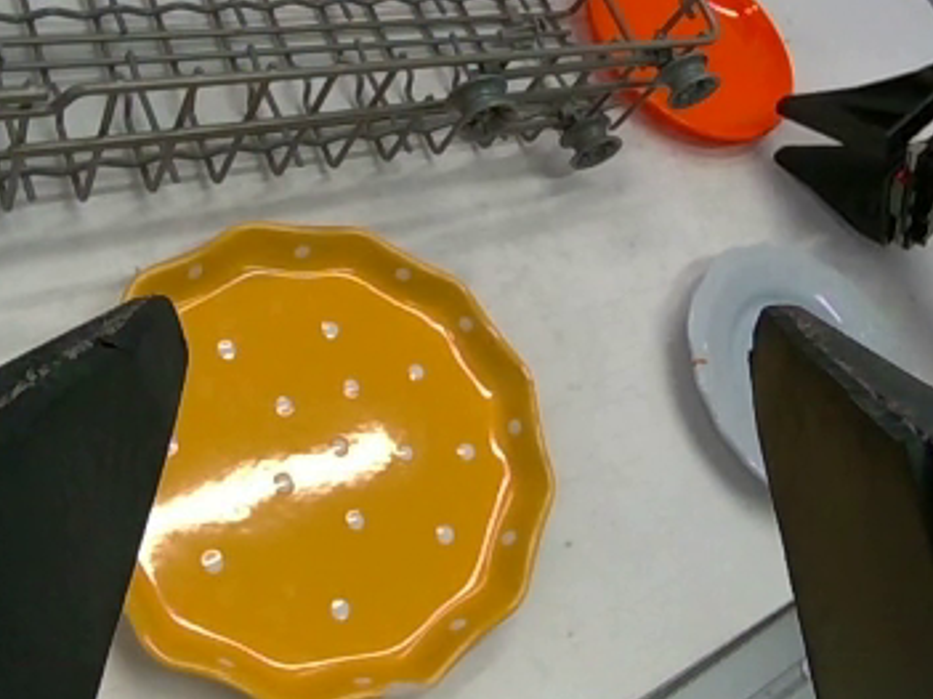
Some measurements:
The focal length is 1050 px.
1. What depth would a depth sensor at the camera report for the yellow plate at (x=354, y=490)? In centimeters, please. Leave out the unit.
41.9
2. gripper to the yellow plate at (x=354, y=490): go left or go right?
left
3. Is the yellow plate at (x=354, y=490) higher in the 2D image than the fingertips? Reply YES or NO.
NO
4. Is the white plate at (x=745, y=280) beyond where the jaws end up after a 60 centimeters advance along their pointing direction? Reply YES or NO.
NO
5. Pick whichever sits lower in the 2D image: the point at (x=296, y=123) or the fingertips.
the fingertips
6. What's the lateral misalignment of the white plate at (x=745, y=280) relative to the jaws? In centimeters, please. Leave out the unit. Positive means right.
+13.7
